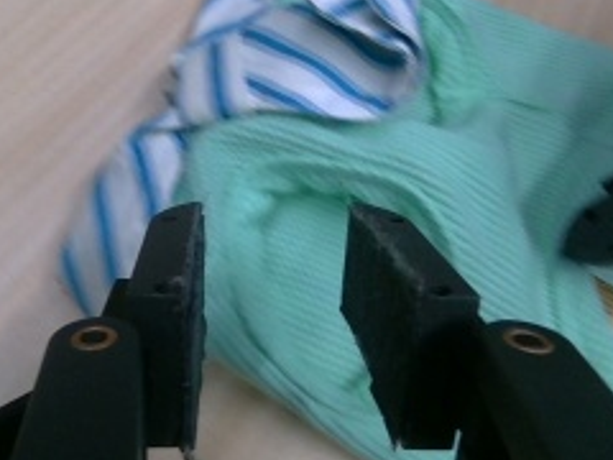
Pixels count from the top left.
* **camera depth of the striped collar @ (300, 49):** 165 mm
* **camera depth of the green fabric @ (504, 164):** 185 mm
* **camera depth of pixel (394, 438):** 83 mm
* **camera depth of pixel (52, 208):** 153 mm
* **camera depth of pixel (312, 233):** 162 mm
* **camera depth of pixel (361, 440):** 147 mm
